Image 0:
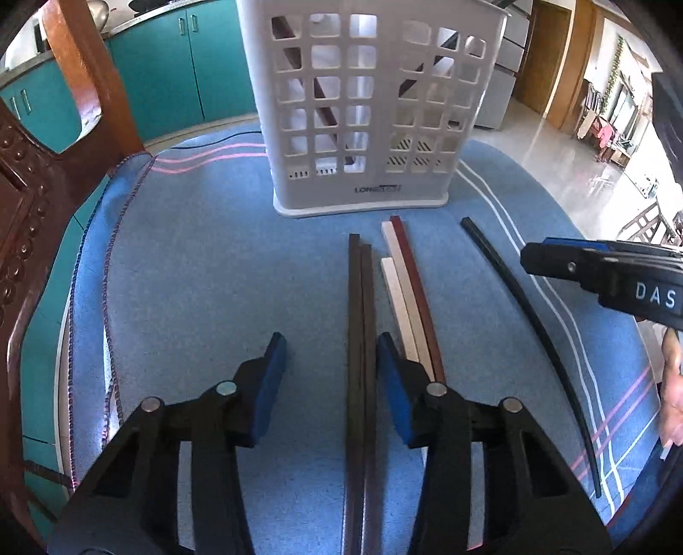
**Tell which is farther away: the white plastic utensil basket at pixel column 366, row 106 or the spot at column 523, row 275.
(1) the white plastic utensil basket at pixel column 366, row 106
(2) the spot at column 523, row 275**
(2)

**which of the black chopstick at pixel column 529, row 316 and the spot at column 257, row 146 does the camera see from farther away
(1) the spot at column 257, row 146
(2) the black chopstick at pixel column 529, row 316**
(1)

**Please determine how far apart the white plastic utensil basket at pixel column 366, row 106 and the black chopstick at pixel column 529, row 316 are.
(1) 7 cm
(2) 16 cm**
(2)

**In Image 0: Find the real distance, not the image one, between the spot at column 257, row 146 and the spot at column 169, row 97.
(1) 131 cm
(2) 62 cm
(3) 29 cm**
(1)

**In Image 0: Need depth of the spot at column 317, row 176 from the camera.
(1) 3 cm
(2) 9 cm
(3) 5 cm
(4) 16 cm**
(4)

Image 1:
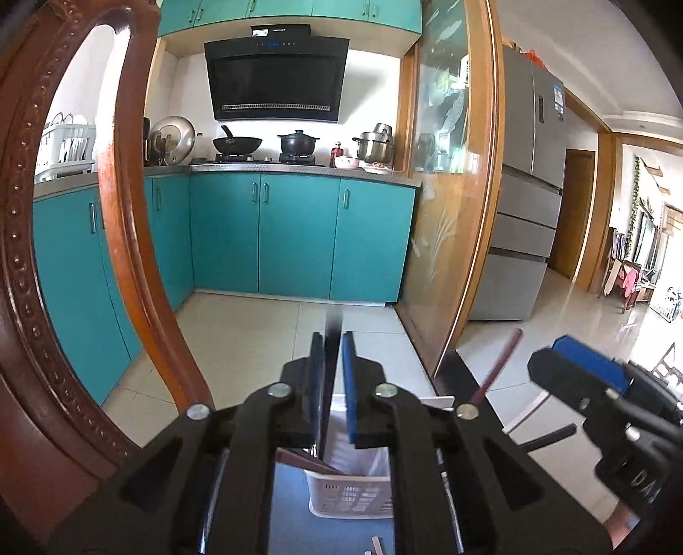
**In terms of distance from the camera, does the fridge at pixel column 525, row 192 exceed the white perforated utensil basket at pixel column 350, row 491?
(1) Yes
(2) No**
(1)

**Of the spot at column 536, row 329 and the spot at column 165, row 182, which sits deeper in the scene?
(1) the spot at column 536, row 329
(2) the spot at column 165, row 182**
(1)

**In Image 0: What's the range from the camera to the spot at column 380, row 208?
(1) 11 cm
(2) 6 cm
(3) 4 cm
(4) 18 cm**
(4)

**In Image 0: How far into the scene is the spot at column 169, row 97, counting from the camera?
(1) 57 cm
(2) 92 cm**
(2)

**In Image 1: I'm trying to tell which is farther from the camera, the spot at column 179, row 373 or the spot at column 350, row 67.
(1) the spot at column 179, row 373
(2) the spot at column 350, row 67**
(2)

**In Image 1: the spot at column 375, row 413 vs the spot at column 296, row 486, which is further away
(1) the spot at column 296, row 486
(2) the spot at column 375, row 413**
(1)

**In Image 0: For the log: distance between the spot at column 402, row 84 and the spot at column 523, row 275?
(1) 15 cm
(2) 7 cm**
(1)

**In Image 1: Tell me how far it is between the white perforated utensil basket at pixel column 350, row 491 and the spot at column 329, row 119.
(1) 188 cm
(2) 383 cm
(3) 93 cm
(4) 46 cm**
(1)

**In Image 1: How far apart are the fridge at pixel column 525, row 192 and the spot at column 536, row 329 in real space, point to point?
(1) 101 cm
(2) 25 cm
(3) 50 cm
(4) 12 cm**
(1)

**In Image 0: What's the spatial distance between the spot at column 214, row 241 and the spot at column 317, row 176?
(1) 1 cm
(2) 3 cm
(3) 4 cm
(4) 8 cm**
(4)

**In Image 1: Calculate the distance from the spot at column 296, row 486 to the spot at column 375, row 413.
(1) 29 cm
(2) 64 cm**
(1)

